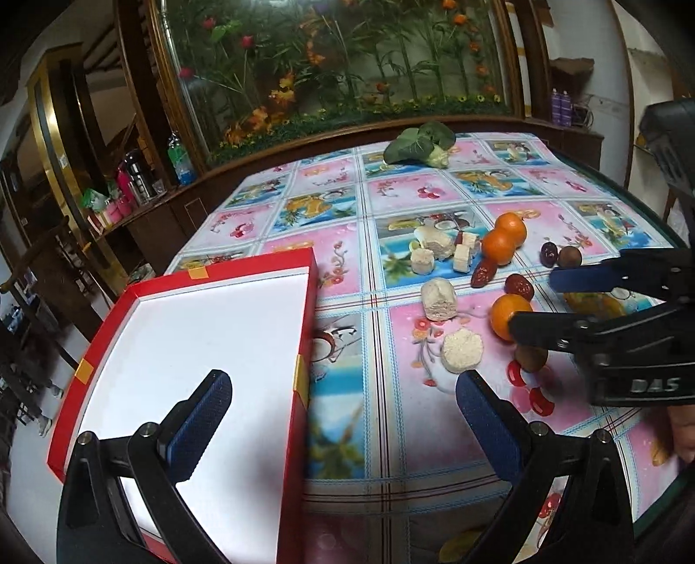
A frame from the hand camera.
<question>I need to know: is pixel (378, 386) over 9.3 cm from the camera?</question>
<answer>yes</answer>
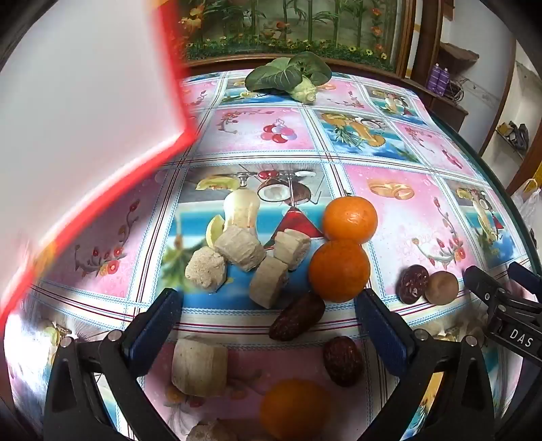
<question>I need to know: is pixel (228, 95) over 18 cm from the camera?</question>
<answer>yes</answer>
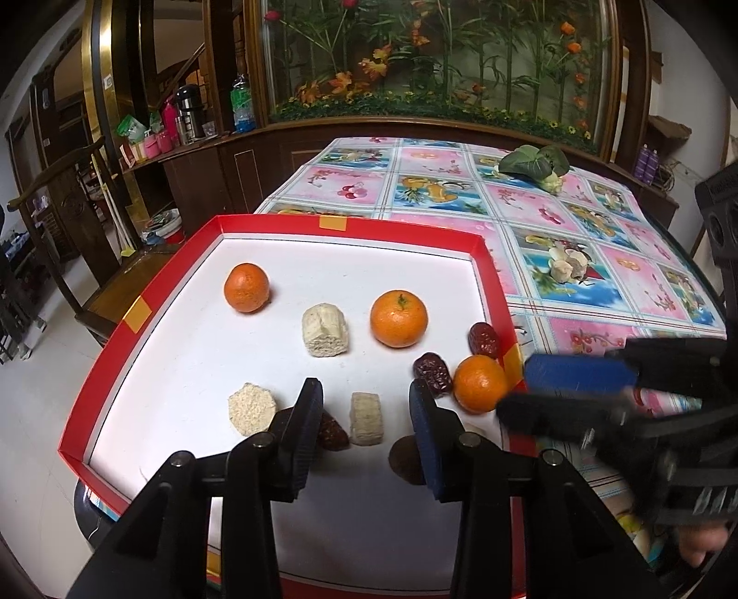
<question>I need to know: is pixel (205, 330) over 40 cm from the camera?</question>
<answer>no</answer>
